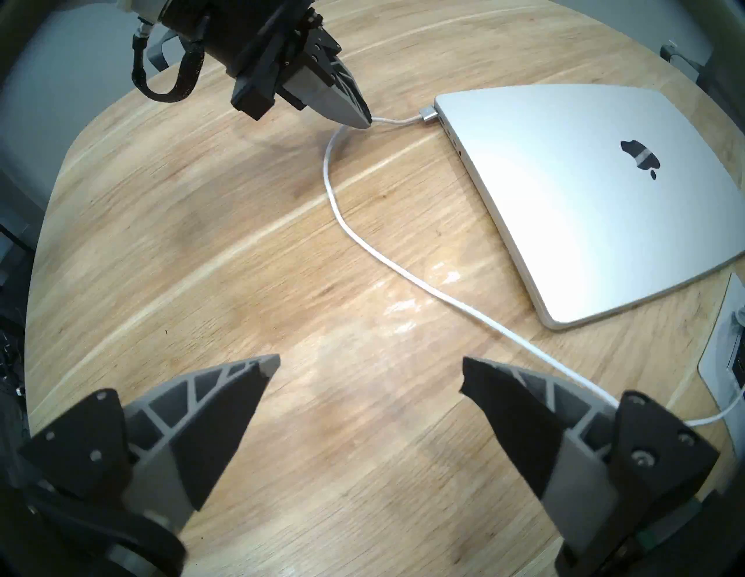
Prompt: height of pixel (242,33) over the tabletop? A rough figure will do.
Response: 11 cm

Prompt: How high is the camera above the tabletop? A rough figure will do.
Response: 17 cm

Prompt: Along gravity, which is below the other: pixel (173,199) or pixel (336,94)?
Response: pixel (173,199)

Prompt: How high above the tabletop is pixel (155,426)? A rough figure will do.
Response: 10 cm

